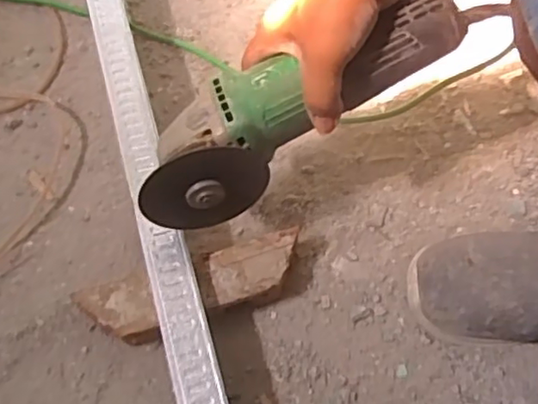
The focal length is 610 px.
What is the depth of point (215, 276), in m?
0.488
